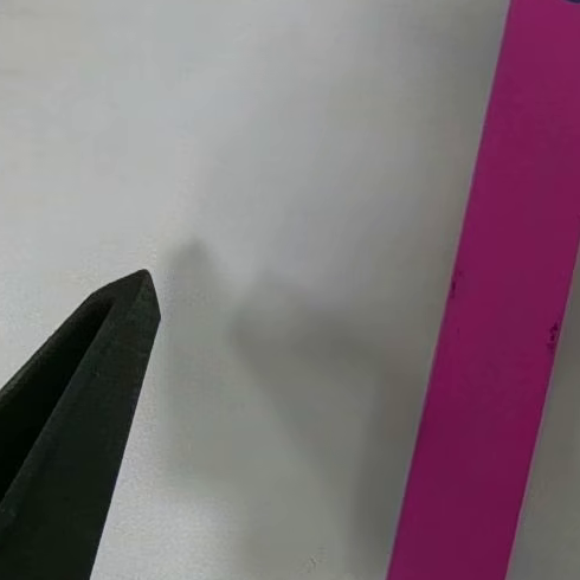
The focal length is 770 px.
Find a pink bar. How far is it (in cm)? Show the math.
Position in the image: (508, 307)
Opposite edges: (449, 290), (563, 315)
Size in the image = √((563 - 449)² + (315 - 290)²) = 117 px
True size ≈ 1.9 cm
Distance from the camera = focal length · true size / size in the image = 770 · 1.9 / 117 = 12.5 cm
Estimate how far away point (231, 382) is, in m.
0.143
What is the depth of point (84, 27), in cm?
14.5
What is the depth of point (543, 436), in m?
0.141
